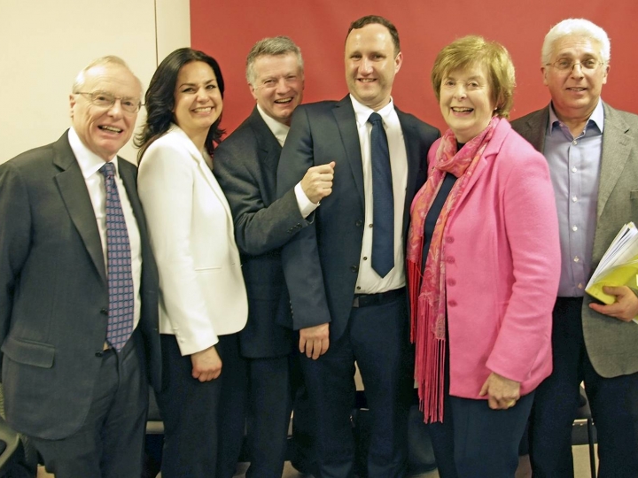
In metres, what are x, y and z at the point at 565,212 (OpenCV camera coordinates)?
(0.86, -0.09, 1.85)

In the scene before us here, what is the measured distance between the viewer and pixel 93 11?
2523mm

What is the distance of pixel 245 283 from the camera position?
1969 millimetres

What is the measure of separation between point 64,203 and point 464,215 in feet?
3.75

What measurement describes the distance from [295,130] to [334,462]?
1.27 meters

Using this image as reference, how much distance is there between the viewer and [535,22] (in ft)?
8.48

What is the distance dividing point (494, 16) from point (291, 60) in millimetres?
1138

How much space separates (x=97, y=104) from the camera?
1.58 meters

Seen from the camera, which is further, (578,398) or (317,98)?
(317,98)

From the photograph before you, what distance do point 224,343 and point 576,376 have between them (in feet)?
4.18

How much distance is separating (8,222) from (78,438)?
64 centimetres

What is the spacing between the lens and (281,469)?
2075 mm

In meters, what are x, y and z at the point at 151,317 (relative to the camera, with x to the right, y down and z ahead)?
(-0.53, 0.25, 1.72)

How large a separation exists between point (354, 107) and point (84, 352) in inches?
47.1

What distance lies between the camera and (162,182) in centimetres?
175

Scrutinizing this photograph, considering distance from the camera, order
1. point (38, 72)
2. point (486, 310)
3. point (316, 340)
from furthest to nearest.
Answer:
point (38, 72) > point (316, 340) > point (486, 310)

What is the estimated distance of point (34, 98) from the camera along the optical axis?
2564 millimetres

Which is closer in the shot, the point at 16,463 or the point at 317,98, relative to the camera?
the point at 16,463

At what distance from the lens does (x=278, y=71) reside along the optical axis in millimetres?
2083

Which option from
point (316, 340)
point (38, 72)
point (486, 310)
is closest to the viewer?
point (486, 310)

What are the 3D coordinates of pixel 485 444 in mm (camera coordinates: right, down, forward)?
(504, 625, 1614)

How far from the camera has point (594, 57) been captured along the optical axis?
1.84 meters

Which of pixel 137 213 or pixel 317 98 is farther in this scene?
pixel 317 98
